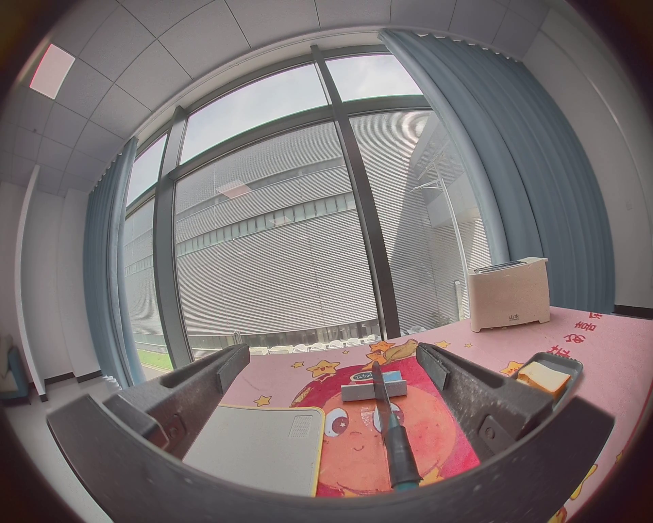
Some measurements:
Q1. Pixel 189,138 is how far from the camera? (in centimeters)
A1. 119.9 cm

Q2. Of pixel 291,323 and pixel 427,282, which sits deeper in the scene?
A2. pixel 291,323

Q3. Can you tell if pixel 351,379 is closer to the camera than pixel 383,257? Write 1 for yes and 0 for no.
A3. 1

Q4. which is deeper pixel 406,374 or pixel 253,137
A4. pixel 253,137

